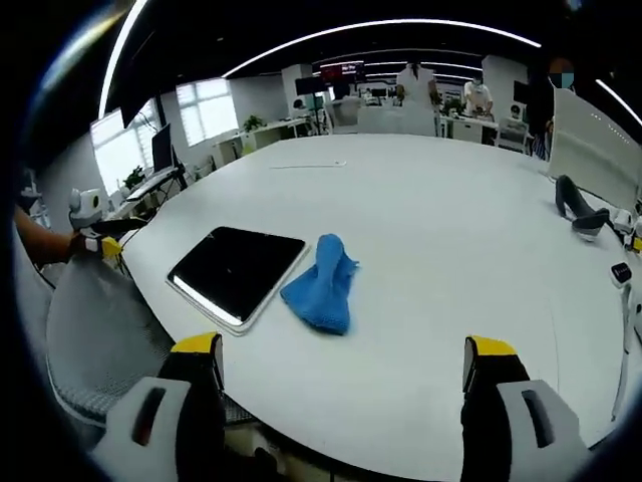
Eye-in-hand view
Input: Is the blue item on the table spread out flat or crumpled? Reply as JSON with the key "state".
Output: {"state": "crumpled"}
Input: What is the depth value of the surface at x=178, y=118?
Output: Estimated at 294.6 centimetres.
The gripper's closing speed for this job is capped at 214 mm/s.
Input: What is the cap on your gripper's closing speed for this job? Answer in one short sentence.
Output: My gripper's closing speed is capped at 214 mm/s.
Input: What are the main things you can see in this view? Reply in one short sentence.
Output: I can see a white table, a black-screened tablet-like device, a blue cloth, my gripper's two fingers, an office chair, and people and desks in the background.
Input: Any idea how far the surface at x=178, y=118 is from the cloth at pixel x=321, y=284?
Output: Somewhere around 499.7 centimetres.
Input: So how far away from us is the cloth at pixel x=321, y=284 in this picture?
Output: The depth is 20.9 centimetres.
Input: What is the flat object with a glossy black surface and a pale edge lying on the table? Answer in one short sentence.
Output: It looks like a tablet or a similar flat device with a dark screen.
